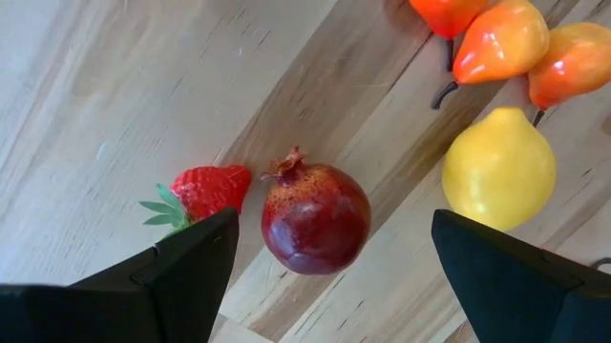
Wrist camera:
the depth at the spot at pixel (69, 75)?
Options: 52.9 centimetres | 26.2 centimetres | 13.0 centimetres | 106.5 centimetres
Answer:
13.0 centimetres
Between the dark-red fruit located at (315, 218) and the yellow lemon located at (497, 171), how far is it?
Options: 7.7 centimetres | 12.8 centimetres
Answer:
7.7 centimetres
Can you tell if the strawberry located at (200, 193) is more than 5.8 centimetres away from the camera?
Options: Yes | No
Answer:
Yes
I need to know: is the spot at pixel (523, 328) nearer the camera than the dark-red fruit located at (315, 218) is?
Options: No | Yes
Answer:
Yes
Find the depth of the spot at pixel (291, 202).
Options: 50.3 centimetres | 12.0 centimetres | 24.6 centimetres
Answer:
12.0 centimetres
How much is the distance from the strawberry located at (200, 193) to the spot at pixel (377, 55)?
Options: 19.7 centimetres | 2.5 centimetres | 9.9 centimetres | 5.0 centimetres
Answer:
9.9 centimetres
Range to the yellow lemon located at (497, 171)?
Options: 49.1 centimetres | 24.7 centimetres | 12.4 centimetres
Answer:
12.4 centimetres
